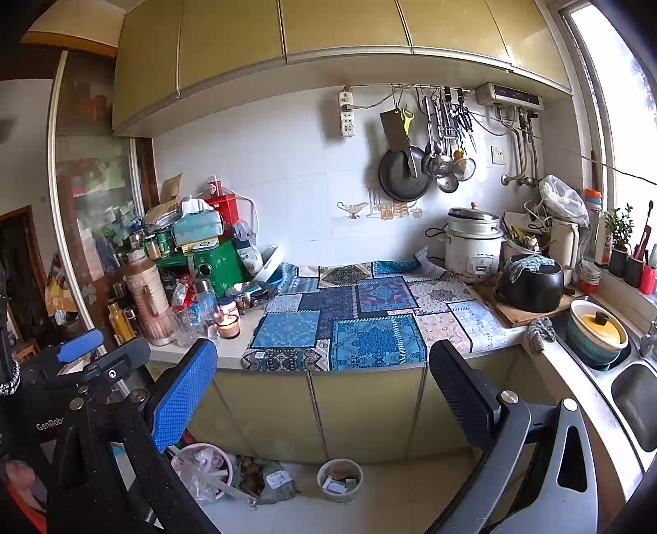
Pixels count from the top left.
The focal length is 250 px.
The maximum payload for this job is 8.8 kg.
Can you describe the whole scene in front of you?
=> I see a cluttered kitchen with a curved counter, greenish-gold cabinets above and below, and a white tiled wall. A blue patchwork-patterned cloth covers the middle of the counter, with jars, bottles and boxes on the left and pots and a sink on the right. Utensils hang from a rail on the wall, and bins stand on the floor below.
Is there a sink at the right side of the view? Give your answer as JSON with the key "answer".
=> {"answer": "yes"}
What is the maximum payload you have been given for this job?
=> The maximum payload for this job is 8.8 kg.
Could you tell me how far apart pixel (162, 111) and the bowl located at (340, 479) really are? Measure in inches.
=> 64.7
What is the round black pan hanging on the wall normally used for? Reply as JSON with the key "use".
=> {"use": "frying food"}
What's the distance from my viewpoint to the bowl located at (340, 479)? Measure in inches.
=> 30.5
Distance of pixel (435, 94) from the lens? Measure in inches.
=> 30.5
